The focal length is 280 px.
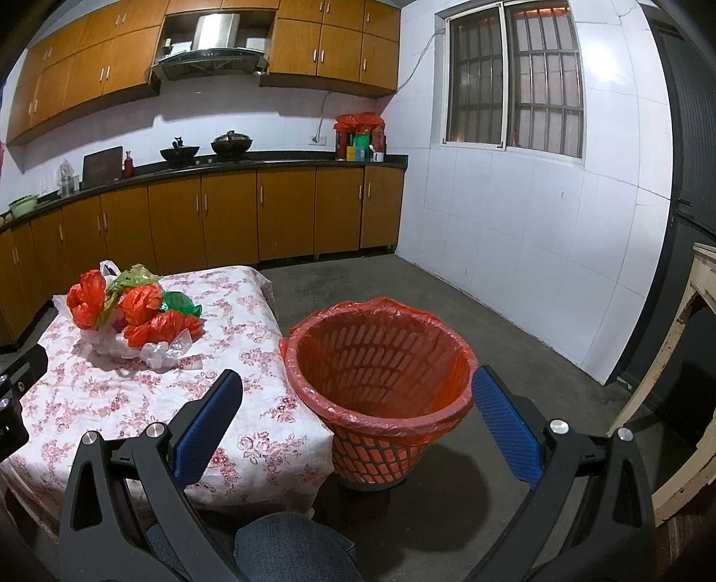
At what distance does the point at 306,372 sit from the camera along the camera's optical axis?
39.7 centimetres

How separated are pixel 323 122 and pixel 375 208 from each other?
37.99 inches

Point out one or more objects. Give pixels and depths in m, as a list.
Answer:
- orange plastic bag [381,381]: 0.556 m
- grey concrete floor [486,322]: 1.445 m

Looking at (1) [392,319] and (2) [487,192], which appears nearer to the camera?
(1) [392,319]

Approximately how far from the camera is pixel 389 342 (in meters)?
0.52

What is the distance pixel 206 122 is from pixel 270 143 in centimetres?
60.3

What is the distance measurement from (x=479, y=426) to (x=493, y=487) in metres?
0.24

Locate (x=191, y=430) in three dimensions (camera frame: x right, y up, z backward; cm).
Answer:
(-5.1, -4.3, -6.6)

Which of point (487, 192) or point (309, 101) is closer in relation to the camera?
point (487, 192)

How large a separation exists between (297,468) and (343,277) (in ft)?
5.51

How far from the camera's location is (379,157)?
2.15 metres

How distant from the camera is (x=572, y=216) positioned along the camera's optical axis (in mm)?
1003

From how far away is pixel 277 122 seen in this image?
6.410 feet

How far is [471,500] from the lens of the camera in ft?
1.80

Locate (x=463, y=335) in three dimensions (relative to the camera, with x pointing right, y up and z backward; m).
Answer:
(0.542, -0.229, -1.328)

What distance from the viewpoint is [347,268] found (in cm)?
205.2

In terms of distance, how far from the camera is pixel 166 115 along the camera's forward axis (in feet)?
4.82

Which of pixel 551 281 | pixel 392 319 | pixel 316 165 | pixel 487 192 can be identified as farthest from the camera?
pixel 316 165
